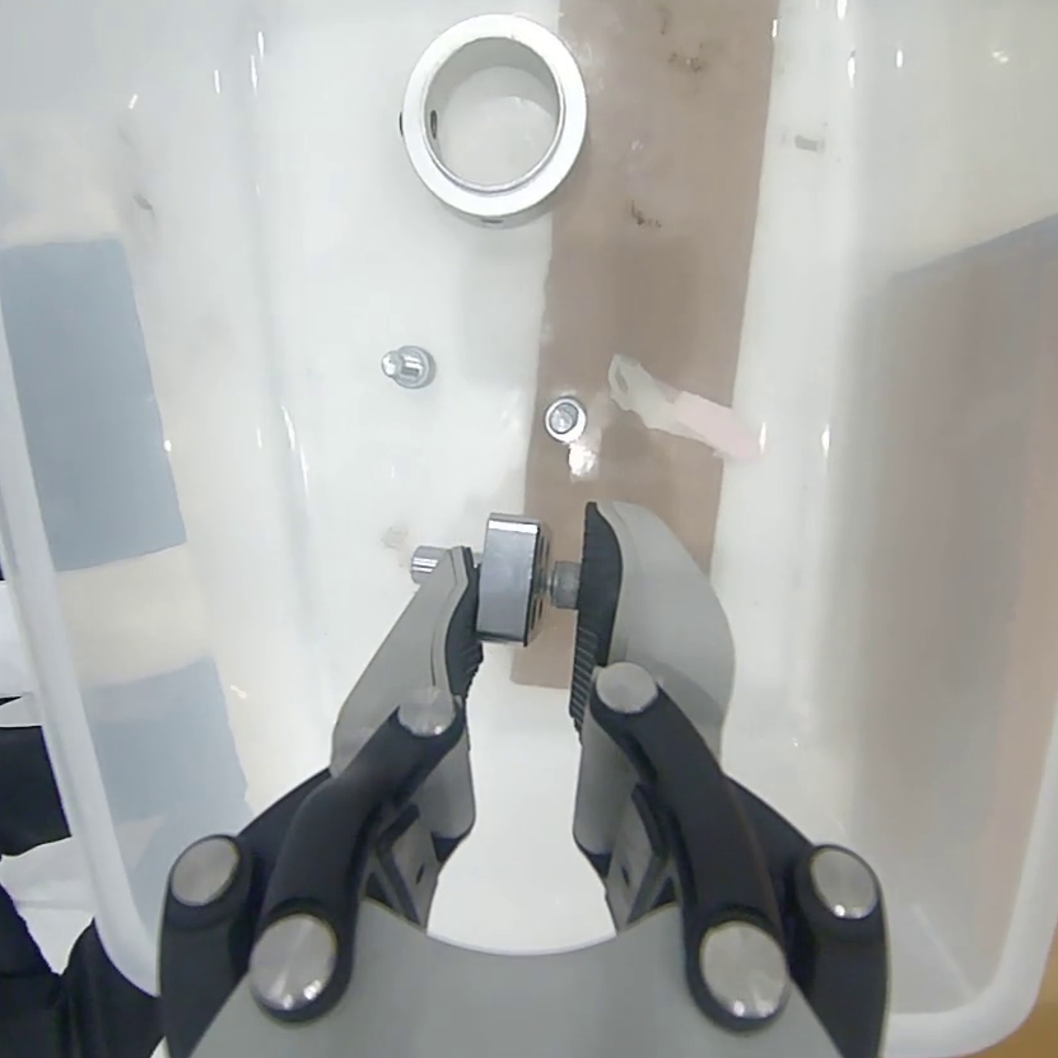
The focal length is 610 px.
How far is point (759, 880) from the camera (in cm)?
6.5
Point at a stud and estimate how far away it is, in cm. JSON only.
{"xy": [509, 592], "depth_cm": 12.0}
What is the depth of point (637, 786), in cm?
8.2
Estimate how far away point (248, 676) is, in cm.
22.2
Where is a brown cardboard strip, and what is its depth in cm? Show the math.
Location: (669, 163)
Edge pixels: (553, 252), (748, 266)
Apparent size = √((748 - 553)² + (266 - 252)²) = 196 px
Physical size ≈ 5.6 cm
Depth = focal length × physical size / apparent size = 610 × 5.6 / 196 = 17.4 cm
